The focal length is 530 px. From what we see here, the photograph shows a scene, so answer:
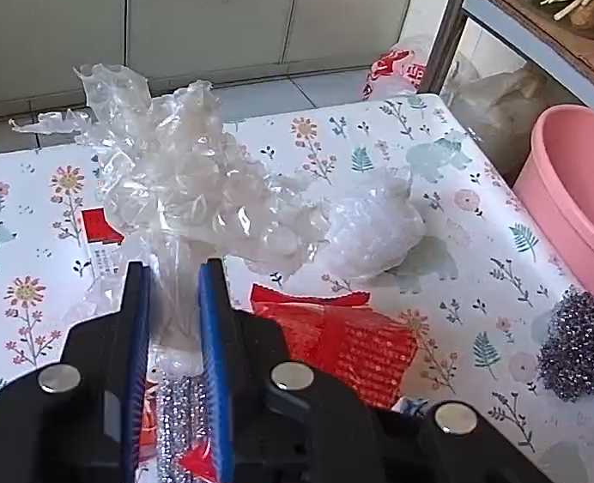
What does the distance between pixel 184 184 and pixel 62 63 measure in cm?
97.8

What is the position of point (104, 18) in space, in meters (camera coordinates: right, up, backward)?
(-0.369, 0.435, -0.918)

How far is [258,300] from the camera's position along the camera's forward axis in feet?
0.899

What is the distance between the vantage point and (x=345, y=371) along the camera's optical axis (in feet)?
0.735

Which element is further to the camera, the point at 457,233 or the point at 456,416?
the point at 457,233

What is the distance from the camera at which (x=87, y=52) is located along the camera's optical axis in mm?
959

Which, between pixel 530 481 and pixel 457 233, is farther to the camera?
pixel 457 233

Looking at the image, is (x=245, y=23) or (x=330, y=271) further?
(x=245, y=23)

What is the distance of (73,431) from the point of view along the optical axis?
72mm

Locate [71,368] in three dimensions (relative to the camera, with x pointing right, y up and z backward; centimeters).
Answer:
(-3.5, -2.2, -7.9)

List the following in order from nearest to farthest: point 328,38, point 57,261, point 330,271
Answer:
point 57,261 → point 330,271 → point 328,38

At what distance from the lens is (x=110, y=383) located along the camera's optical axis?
0.266ft

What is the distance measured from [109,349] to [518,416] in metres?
0.270

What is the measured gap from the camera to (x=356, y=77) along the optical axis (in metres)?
1.375

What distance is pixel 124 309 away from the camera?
0.100 metres

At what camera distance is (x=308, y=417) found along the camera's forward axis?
0.078m

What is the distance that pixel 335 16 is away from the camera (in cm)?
121.9

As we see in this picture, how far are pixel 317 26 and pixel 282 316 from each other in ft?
3.685

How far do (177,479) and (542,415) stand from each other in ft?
0.706

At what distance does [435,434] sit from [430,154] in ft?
1.191

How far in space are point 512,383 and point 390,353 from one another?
0.379 ft

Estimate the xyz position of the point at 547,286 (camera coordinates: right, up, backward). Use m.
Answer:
(0.183, -0.039, -0.354)

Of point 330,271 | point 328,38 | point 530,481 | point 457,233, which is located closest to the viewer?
point 530,481
